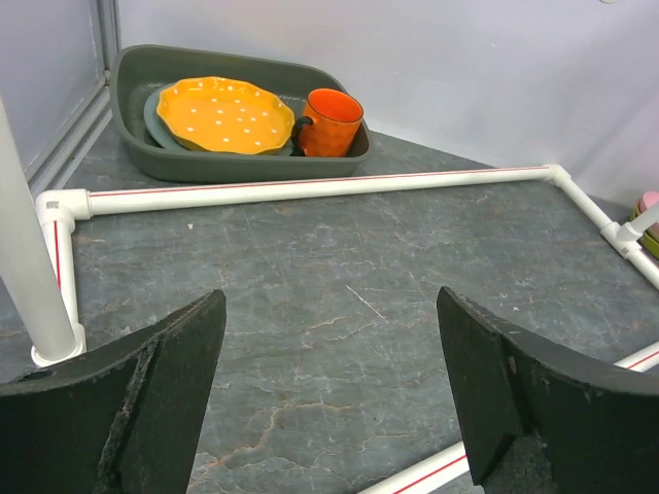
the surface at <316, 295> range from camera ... 47.7 cm.
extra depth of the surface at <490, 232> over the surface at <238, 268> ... 19.5 cm.
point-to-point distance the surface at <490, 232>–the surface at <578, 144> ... 33.8 cm.
